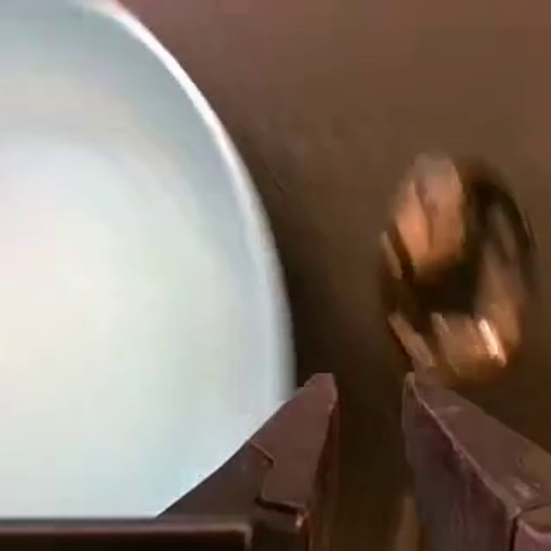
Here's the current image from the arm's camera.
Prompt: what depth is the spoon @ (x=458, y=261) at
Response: 163 millimetres

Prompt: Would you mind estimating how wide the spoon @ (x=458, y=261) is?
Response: 44 millimetres

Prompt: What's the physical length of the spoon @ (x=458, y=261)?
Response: 65 millimetres

